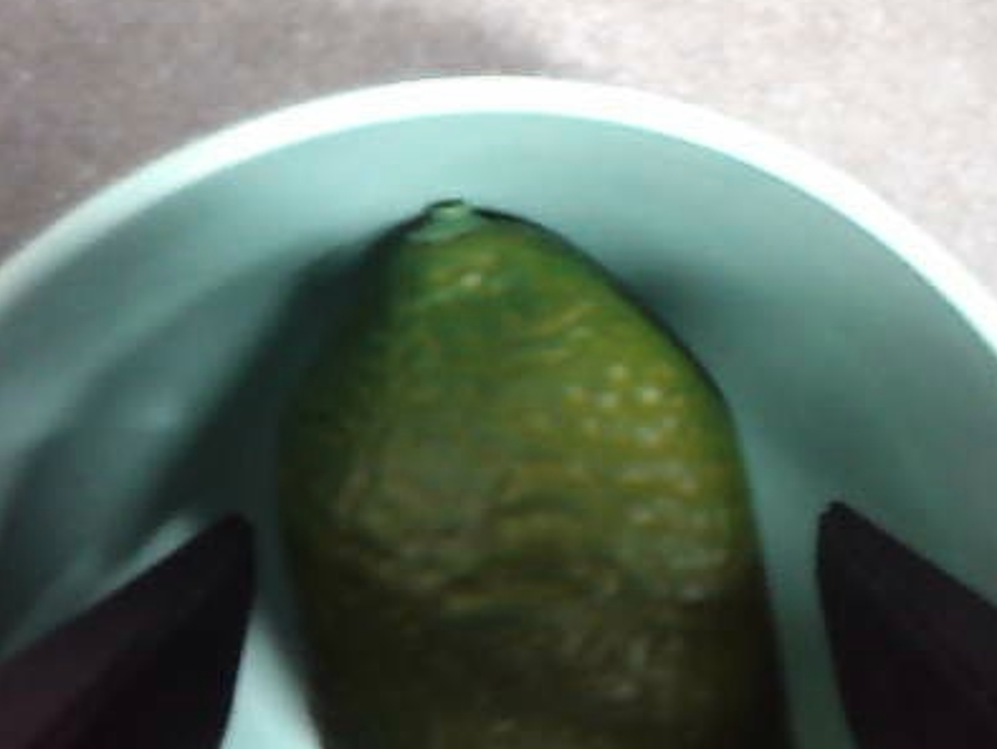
(1) The avocado at pixel (530, 532) sideways from the fingers: how far?
Solution: left 0.002 meters
(2) Need depth of the avocado at pixel (530, 532) from the camera.
Solution: 0.105 meters
